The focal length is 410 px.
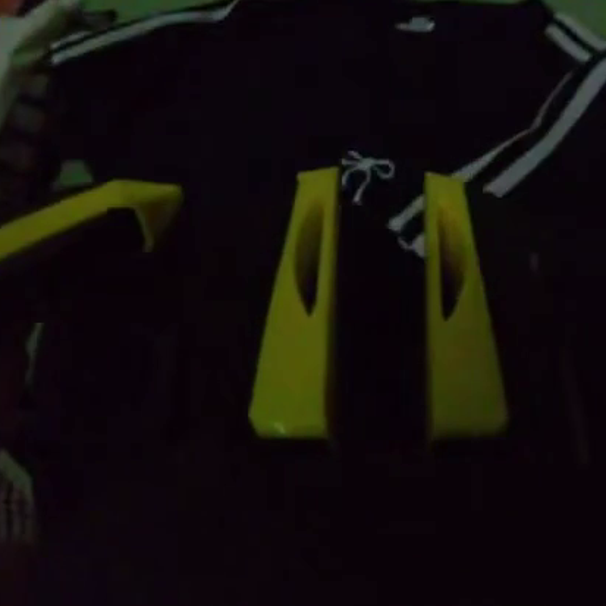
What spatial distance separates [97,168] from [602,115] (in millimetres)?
490

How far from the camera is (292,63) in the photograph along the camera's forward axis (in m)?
0.34

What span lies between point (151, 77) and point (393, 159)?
0.28 m

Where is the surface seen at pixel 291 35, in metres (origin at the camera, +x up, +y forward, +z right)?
(0.249, 0.343, -0.021)

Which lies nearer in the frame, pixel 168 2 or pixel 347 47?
pixel 347 47

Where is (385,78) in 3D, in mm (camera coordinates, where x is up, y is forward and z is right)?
(187, 309, 65)

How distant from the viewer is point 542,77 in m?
0.27

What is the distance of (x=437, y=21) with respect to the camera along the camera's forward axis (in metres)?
0.30

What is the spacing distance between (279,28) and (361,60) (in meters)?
0.10

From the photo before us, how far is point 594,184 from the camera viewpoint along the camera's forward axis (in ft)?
0.79

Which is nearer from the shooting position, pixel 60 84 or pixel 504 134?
pixel 504 134

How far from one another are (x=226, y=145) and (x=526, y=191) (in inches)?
10.00

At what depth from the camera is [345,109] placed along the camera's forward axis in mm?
318

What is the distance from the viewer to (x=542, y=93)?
265mm

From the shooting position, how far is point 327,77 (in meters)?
0.33

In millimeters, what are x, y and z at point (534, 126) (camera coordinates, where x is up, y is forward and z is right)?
(129, 262, 176)

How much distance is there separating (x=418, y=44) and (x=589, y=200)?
19.8 cm

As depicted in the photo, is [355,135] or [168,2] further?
[168,2]

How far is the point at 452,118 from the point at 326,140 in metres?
0.10

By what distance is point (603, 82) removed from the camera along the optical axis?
0.772 feet

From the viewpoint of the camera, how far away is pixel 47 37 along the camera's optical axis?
1.243ft
